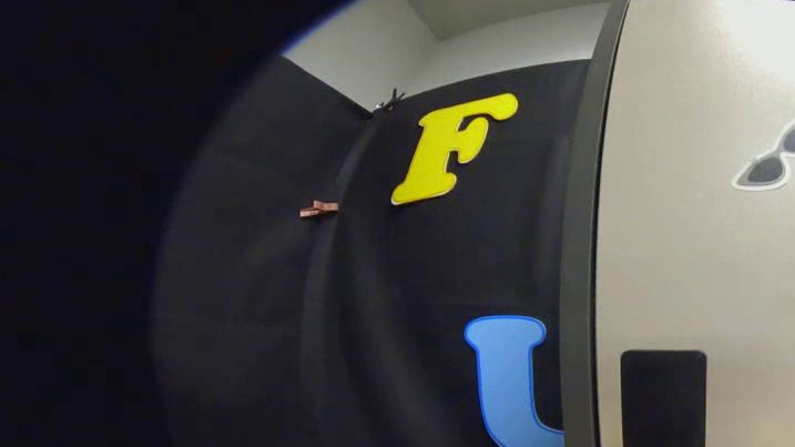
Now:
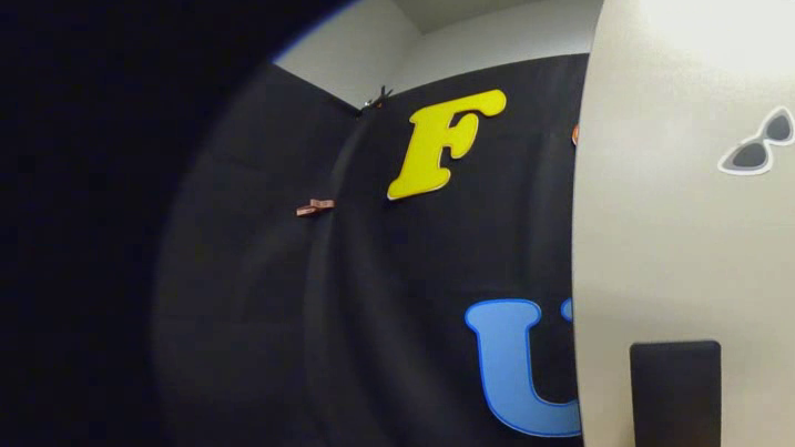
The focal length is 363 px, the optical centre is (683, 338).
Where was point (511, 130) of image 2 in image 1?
[521, 135]
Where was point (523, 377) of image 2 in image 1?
[524, 400]
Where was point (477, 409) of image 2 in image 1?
[474, 431]
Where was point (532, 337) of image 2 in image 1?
[535, 358]
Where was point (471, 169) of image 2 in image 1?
[478, 174]
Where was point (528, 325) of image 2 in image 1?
[531, 345]
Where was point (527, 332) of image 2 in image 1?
[530, 352]
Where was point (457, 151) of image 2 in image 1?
[464, 155]
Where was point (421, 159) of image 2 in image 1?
[428, 163]
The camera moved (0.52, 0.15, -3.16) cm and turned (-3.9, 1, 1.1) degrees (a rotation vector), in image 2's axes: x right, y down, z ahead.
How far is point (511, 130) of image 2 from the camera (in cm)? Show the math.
Match in image 1: (521, 135)
Lens distortion: too large to triangulate
Depth ≈ 63.9 cm
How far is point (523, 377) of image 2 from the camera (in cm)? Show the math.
Match in image 1: (524, 400)
Lens distortion: too large to triangulate
Depth ≈ 65.8 cm
